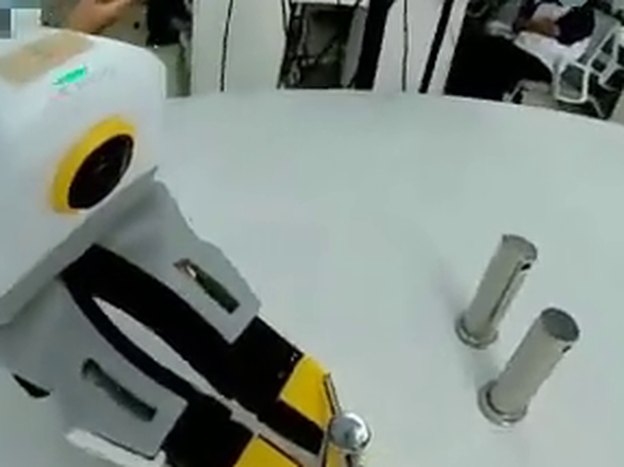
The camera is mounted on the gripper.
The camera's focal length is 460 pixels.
- distance from camera to the point at (175, 1) in millimeters? Digits only.
= 2946
- the camera and the point at (331, 181) less than 800 mm apart? True or false?
= True
- If I'm looking through this camera, how far away is the point at (492, 268) in millimeters? Digits only.
= 209
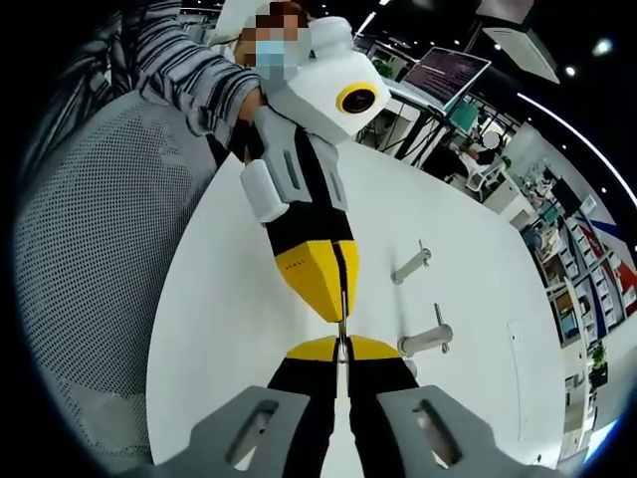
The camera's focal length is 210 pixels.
- distance from camera to the point at (465, 162) in millimeters? Digits only.
= 1815
- the camera and the point at (338, 421) less than 60 mm apart? True or false?
= False
- If I'm looking through this camera, how far away is the point at (267, 356) in millimeters? Digits only.
= 158
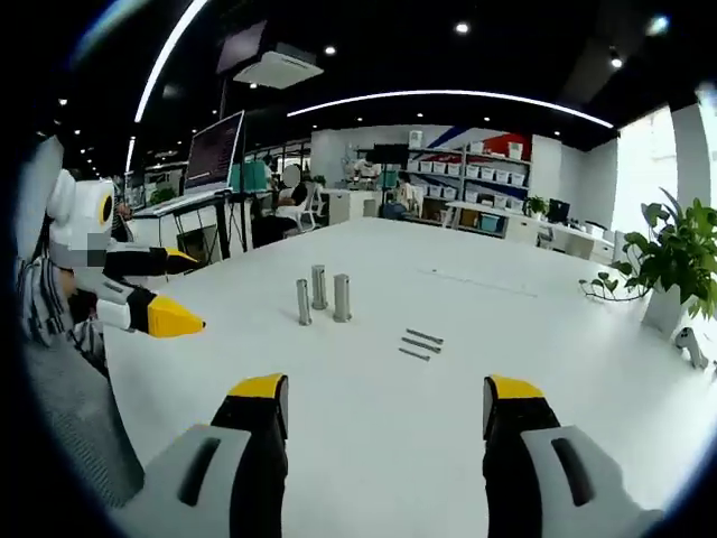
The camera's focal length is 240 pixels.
- distance from camera to the point at (461, 331) in millimeters? Digits only.
= 320
- the camera and the point at (539, 181) less than 8000 mm apart? True or false?
= True
- If I'm looking through this camera, how far away is the point at (325, 417) in millimeters? Digits only.
= 173
